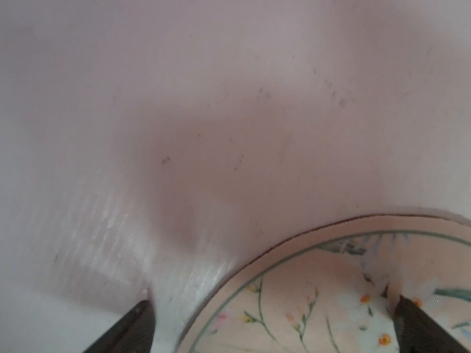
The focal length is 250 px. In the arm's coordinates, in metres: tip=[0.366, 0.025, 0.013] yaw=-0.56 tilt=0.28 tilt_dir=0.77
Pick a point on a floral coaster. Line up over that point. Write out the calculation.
Floral coaster: at (292, 335)
Where the gripper would land: (271, 311)
Offset right in the image ≈ 0.009 m
Offset up in the image ≈ -0.010 m
Image right, in the arm's axes = (cos(yaw), sin(yaw)) = (cos(-0.56), sin(-0.56)) = (0.847, -0.531)
Image up, in the arm's axes = (-sin(yaw), cos(yaw)) = (0.531, 0.847)
Move = offset right × image right + offset up × image up = 0.009 × (0.847, -0.531) + (-0.010) × (0.531, 0.847) = (0.002, -0.013) m
Target = tip + move = (0.366, 0.025) + (0.002, -0.013) = (0.368, 0.012) m
Distance to move = √(0.002² + (-0.013)²) = 0.013 m
Lined up before moving (within 0.02 m)? 0.013 < 0.02, so yes
